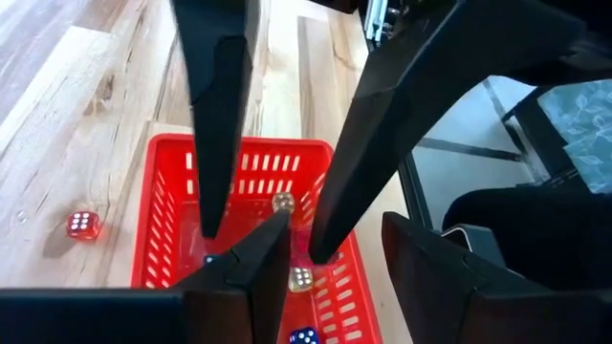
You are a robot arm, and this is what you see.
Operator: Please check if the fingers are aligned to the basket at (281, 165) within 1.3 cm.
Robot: No
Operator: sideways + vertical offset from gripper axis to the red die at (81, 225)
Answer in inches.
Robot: 5.8 in left, 1.4 in down
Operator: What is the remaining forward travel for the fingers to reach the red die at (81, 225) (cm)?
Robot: 6.5 cm
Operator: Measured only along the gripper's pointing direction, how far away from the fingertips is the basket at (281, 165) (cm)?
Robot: 11.1 cm
